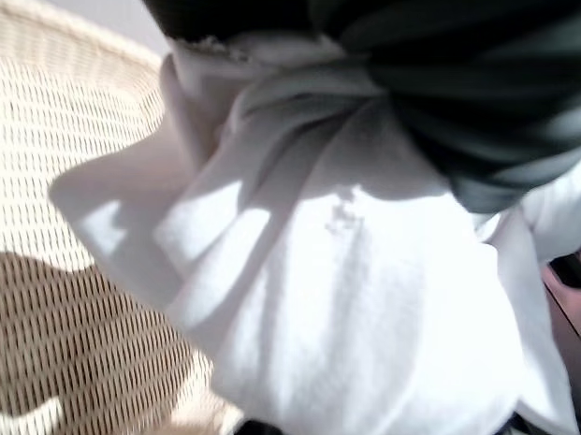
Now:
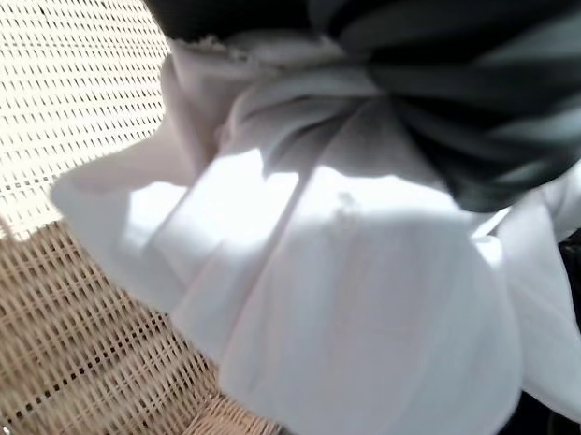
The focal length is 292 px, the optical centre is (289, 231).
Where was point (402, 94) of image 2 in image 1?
on the gripper
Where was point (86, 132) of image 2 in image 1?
[7, 211]
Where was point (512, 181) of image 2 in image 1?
on the gripper
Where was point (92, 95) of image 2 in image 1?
[27, 180]
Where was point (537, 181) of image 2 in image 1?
on the gripper
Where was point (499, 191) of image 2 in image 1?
on the gripper
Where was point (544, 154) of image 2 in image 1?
on the gripper
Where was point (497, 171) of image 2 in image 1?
on the gripper
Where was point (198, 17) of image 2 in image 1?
on the gripper
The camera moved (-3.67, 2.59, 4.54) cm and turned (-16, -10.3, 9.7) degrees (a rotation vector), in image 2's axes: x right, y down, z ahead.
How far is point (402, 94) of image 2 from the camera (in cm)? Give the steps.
Match in image 1: it moves with the camera, so can't triangulate
Depth by eye ≈ 6.4 cm
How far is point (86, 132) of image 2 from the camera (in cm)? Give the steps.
Match in image 1: (7, 211)
Lens distortion: small
With the camera's turn undone = (7, 211) rotated by (16, 10.3, -9.7) degrees = (81, 174)
Parallax in y = 174 − 132 = 42 px
Pixels from centre = 174 − 231 = -57 px
Depth = (focal length × move down − pixels from centre × move ahead) ÷ parallax = (292 × 2.59 − (-57) × 4.54) ÷ 42 = (756.28 − (-258.78)) ÷ 42 = 1015.06 ÷ 42 = 24.2 cm
